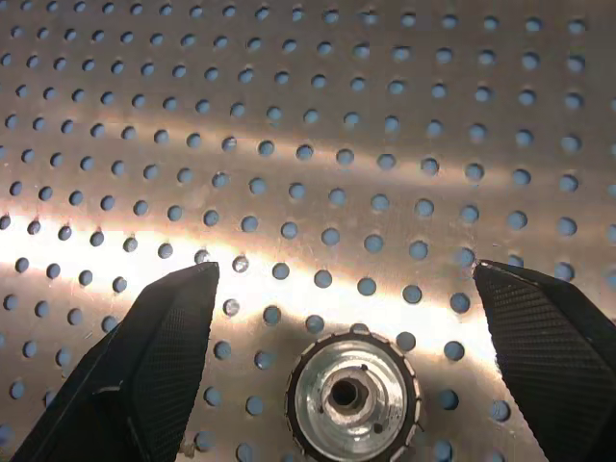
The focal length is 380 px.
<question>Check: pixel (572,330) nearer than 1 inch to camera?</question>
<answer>No</answer>
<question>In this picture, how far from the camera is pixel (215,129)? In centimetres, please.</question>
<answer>The depth is 19.0 centimetres.</answer>
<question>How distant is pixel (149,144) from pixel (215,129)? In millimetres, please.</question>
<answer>It comes to 35 millimetres.</answer>
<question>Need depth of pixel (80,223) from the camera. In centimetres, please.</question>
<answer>Approximately 18.5 centimetres.</answer>
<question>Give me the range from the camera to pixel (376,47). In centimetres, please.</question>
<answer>Close to 19.0 centimetres.</answer>
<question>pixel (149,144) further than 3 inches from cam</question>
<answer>Yes</answer>
